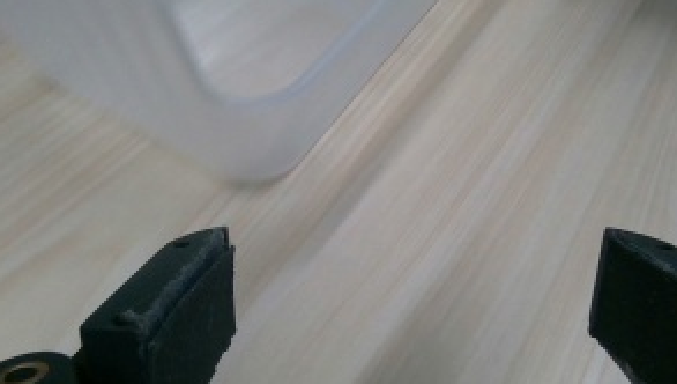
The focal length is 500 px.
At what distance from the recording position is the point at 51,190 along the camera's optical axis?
0.191m

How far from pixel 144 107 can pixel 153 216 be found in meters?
0.038

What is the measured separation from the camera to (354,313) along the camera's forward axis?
16.6cm

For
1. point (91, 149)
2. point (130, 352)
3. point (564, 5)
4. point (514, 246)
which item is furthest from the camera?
point (564, 5)

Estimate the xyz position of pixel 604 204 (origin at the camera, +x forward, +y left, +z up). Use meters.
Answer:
(0.192, -0.105, -0.005)

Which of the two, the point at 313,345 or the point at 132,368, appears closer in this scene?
the point at 132,368

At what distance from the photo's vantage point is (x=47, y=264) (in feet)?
0.571

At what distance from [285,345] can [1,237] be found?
10.7cm

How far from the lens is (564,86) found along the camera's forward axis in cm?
23.0

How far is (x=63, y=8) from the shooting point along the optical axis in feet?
0.505

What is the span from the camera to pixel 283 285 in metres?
0.171

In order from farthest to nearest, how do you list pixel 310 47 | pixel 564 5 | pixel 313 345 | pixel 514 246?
pixel 564 5 > pixel 310 47 > pixel 514 246 > pixel 313 345

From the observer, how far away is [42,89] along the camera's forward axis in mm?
219

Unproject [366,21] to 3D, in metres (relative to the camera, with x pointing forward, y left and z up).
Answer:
(0.174, -0.010, 0.057)

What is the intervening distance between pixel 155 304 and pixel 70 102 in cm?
17.6

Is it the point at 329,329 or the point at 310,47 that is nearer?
the point at 329,329

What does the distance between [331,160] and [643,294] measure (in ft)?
0.448

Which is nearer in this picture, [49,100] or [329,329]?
[329,329]

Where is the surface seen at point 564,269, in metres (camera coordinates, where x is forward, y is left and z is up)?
(0.176, -0.082, -0.028)

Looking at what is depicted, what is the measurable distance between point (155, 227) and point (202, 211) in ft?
0.055

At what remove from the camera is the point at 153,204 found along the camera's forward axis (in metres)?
0.188

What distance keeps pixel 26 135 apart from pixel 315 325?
0.454ft

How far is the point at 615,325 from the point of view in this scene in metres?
0.087
